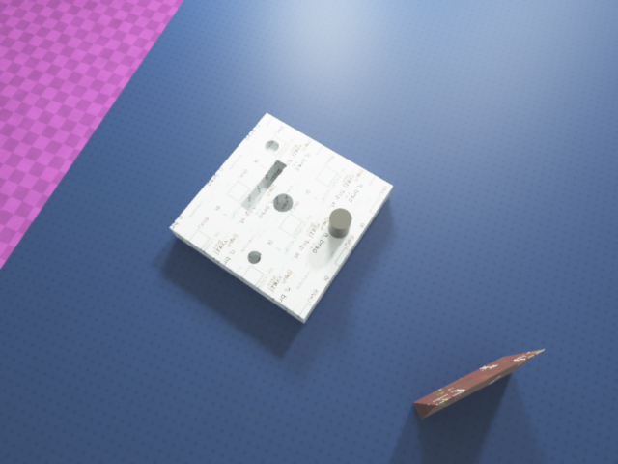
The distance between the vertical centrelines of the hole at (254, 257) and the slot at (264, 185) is 7.8 cm.
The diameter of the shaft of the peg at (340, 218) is 2.2 cm.
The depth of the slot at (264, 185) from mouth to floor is 2.0 cm.
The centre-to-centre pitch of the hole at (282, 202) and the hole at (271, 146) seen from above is 6.8 cm.
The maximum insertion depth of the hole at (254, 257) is 1.5 cm.
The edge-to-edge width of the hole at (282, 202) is 2.1 cm.
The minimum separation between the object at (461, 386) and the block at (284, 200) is 12.3 cm.
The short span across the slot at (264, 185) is 1.3 cm.
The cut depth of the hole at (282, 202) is 2.1 cm.
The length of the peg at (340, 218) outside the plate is 2.5 cm.
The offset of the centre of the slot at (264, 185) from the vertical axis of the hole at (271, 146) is 4.7 cm.
